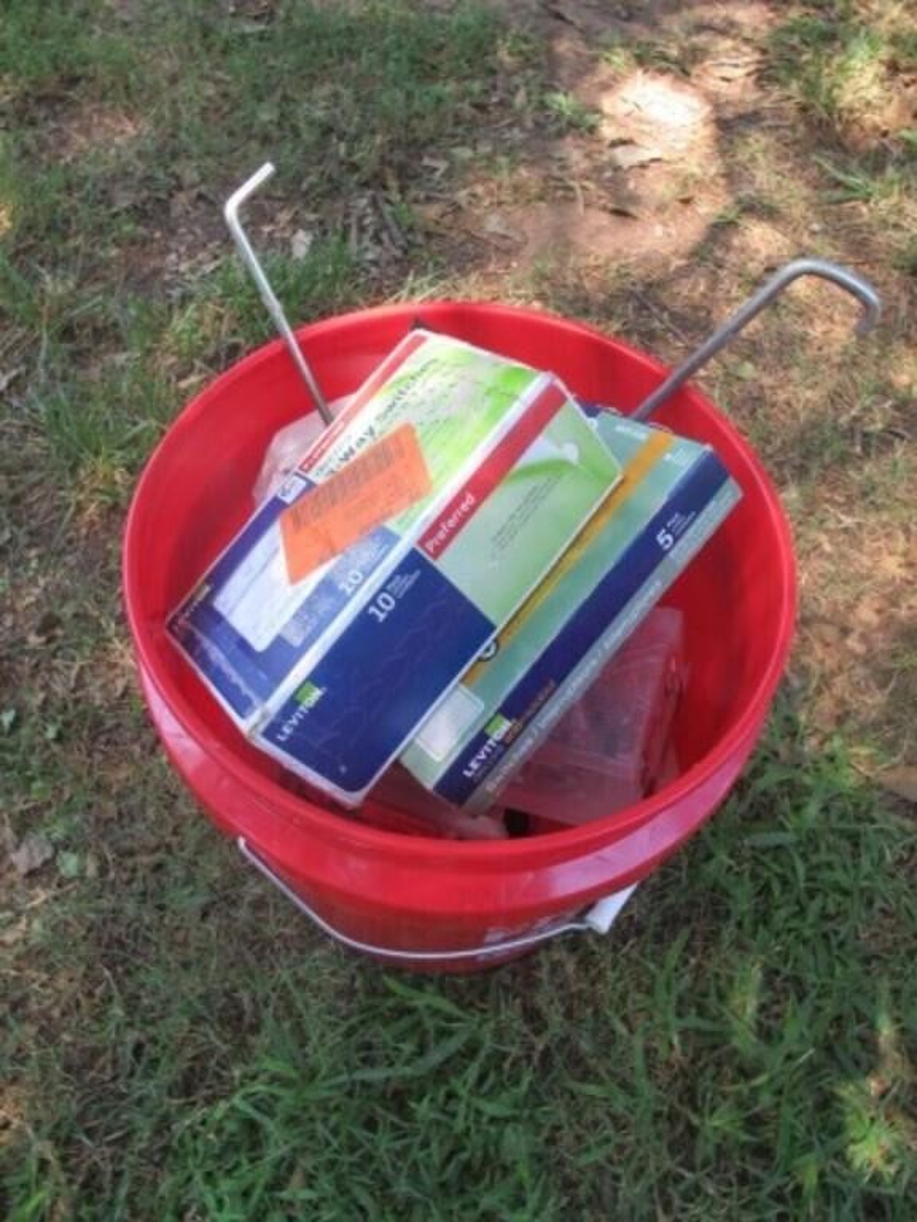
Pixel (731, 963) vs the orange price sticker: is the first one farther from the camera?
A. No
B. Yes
B
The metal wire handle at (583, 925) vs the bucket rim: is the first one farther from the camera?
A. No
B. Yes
B
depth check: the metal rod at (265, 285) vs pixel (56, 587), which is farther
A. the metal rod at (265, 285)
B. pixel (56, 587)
B
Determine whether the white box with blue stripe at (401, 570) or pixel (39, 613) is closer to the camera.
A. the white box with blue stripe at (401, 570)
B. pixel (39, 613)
A
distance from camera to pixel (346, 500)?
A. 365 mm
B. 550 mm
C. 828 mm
C
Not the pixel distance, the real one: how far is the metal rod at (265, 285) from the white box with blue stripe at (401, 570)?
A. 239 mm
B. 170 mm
B
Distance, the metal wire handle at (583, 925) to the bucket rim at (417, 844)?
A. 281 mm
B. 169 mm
B
